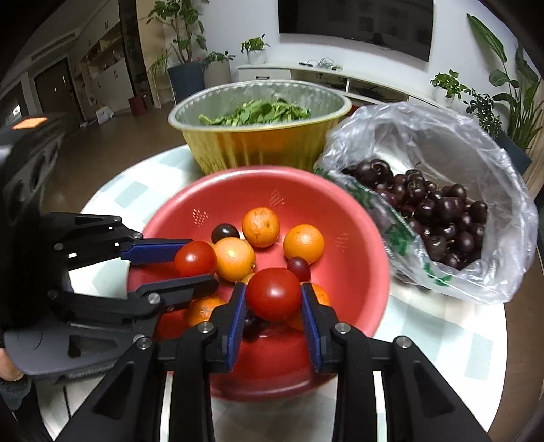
nearest to cam (point 341,106|point 220,292): Point 220,292.
nearest to cam (point 376,152|point 155,123): Point 376,152.
nearest to cam (point 208,173|point 129,151): Point 208,173.
measured distance point 341,106 to point 208,173: 20 cm.
point 137,330 distance from viewpoint: 8 cm.
point 376,152 to point 137,330 straight line: 30 cm.
